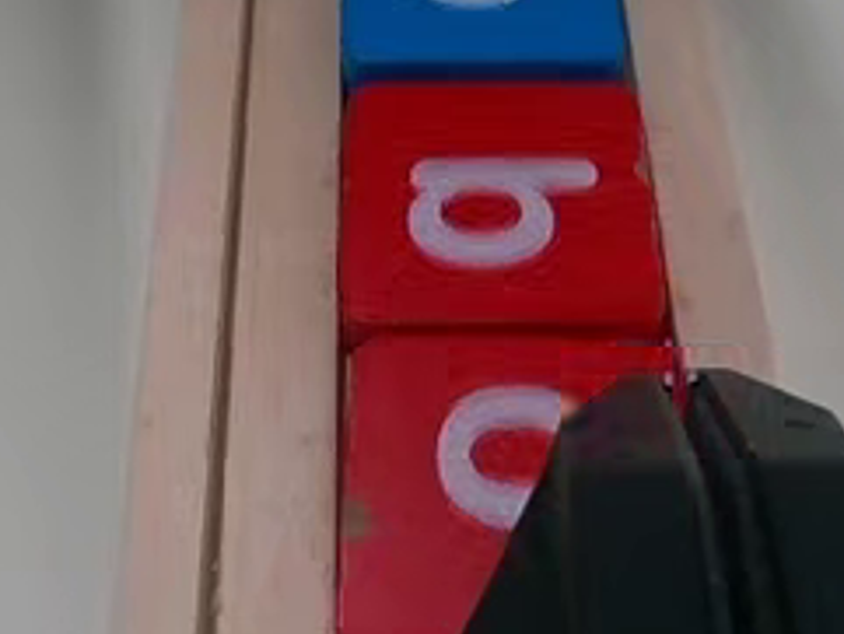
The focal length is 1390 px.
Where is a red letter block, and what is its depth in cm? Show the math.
Location: (495, 194)
Endpoints: (344, 213), (656, 213)
Apparent size = 656 − 344 = 312 px
True size ≈ 3.2 cm
Depth = focal length × true size / apparent size = 1390 × 3.2 / 312 = 14.3 cm
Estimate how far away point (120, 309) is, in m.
0.14
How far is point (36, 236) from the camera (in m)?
0.15
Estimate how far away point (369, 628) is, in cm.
11.6
